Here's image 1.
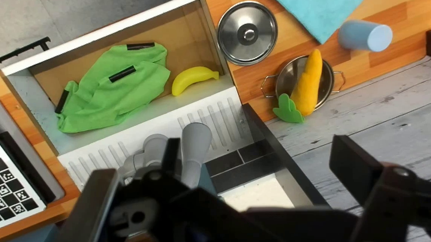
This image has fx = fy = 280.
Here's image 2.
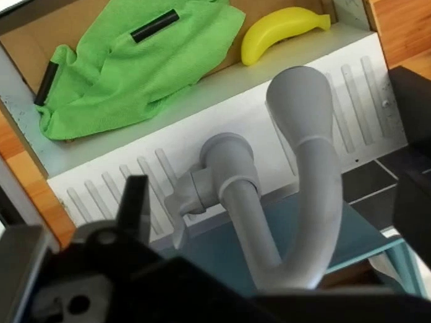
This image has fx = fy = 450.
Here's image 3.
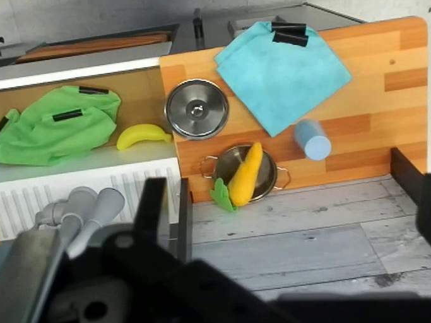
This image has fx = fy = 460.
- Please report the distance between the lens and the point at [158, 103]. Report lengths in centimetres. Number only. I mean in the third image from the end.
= 51.3
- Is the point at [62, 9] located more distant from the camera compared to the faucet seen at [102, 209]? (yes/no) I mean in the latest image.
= yes
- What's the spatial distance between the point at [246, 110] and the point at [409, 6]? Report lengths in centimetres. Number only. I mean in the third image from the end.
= 30.4
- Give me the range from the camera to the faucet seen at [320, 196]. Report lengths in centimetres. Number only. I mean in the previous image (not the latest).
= 23.0
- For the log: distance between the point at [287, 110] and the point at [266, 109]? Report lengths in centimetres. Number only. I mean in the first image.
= 4.5
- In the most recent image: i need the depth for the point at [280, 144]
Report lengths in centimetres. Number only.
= 72.2
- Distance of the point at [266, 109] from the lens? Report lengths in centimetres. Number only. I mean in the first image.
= 47.6
